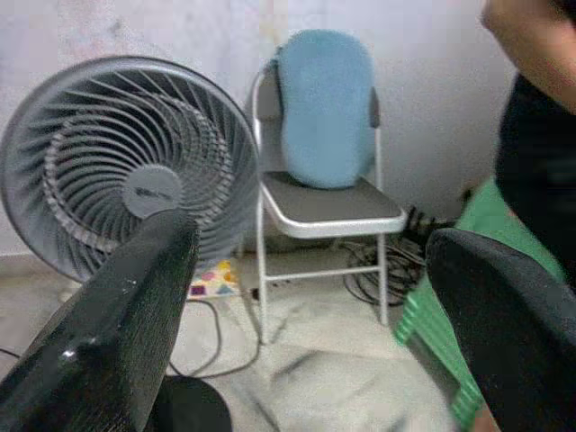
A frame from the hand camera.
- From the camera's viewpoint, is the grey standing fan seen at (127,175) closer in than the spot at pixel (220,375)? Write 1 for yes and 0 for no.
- 1
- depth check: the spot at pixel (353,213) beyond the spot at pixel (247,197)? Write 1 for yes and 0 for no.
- 1
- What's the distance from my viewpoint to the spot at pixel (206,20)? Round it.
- The spot at pixel (206,20) sits about 96 centimetres away.
